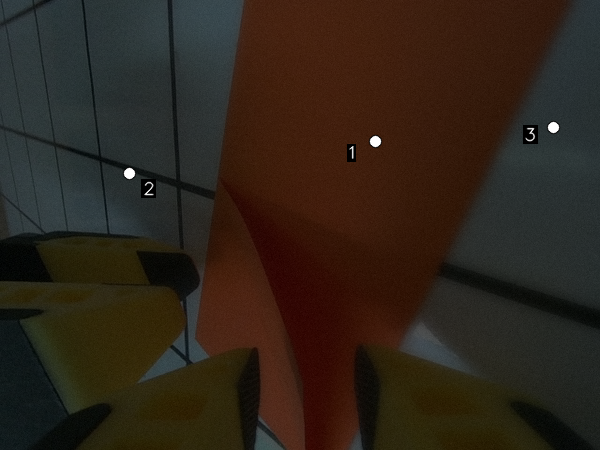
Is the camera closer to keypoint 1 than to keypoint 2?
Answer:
Yes
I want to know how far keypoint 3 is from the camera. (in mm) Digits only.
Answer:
73
